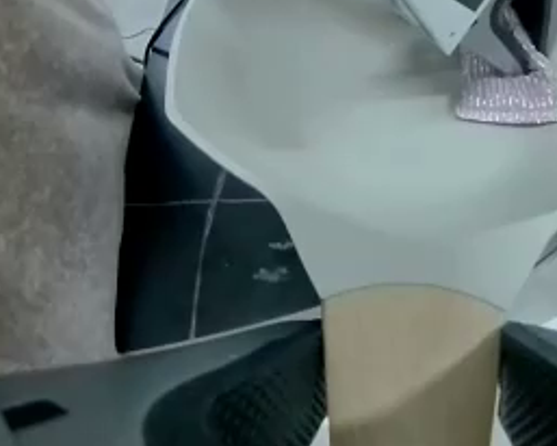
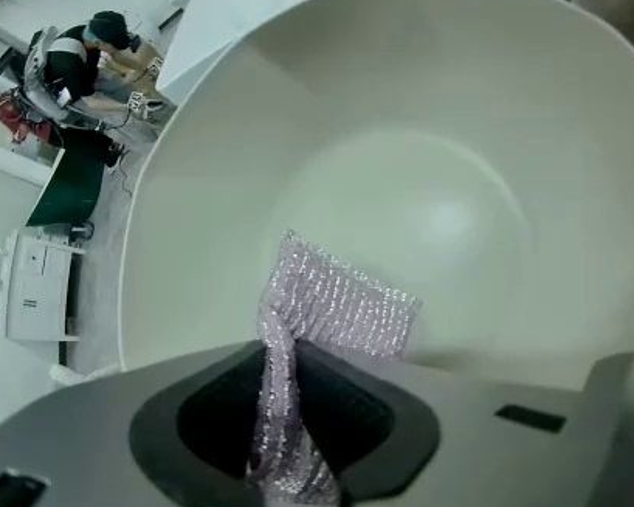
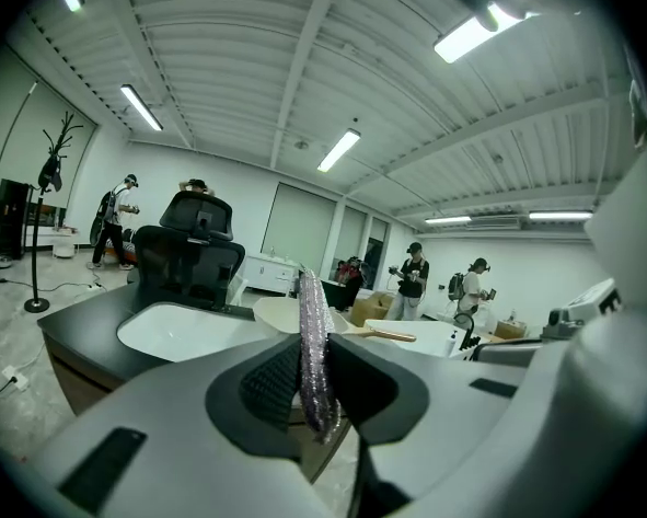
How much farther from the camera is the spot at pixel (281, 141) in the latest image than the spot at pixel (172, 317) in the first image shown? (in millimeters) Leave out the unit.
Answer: 2274
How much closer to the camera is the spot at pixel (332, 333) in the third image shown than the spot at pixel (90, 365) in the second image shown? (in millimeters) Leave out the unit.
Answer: 1317
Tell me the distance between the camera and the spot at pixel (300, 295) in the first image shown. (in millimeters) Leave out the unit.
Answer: 207
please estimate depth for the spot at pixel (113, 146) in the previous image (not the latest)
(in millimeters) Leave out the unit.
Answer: 1865
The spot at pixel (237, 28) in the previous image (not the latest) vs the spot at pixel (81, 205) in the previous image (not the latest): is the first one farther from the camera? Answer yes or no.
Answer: no
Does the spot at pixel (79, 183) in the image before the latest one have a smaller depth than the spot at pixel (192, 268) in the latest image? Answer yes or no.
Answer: no
